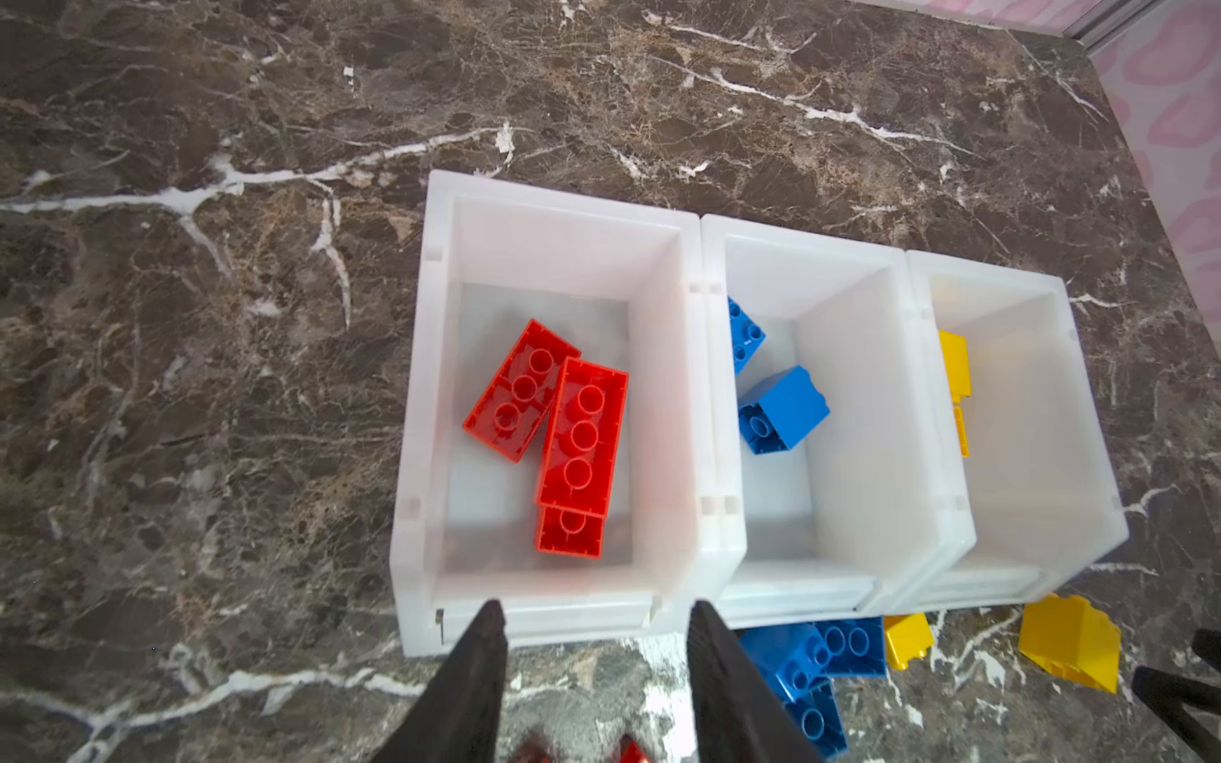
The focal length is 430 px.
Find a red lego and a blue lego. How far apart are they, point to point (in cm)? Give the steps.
Red lego: at (506, 417), depth ≈ 21.9 cm
Blue lego: at (782, 409), depth ≈ 24.2 cm
Difference in the image plane ≈ 15.1 cm
Depth difference = 24.2 - 21.9 = 2.3 cm
Total distance = √(difference in the image plane² + depth difference²) = √(15.1² + 2.3²) = 15.3 cm
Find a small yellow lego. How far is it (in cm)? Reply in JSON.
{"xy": [909, 634], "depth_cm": 25.3}
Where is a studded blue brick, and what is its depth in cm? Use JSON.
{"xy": [854, 639], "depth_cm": 24.2}
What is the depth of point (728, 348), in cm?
18.9
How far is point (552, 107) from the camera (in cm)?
29.1
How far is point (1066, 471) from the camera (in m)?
0.245
